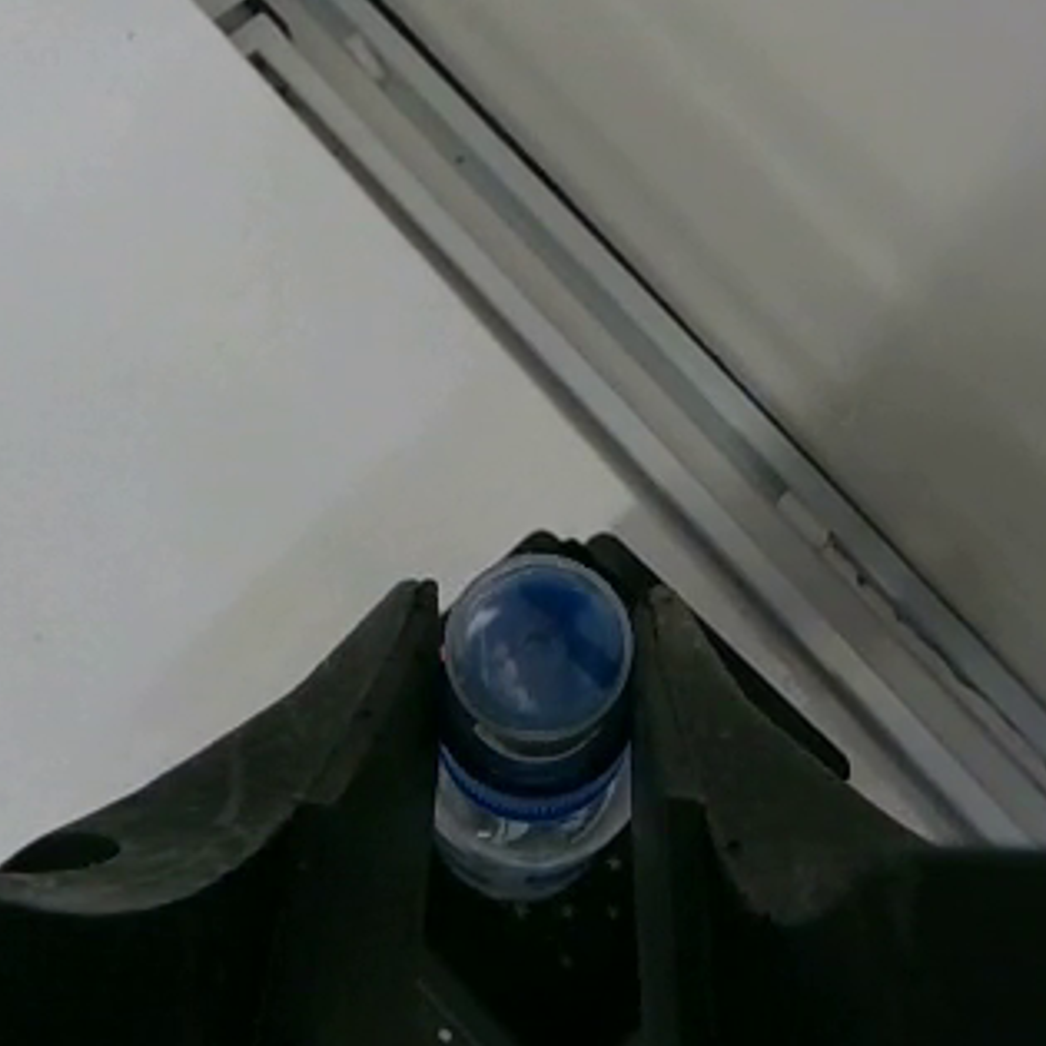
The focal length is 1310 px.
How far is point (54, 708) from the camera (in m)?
0.36
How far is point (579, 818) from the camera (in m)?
0.14
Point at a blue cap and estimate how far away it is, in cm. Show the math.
Position in the image: (539, 635)
Edge pixels: (470, 716), (604, 582)
Size in pixels = √((604 − 470)² + (716 − 582)²) = 190 px
Real size ≈ 1.8 cm
Depth = focal length × real size / size in pixels = 1310 × 1.8 / 190 = 12.4 cm
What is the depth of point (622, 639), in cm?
12.7
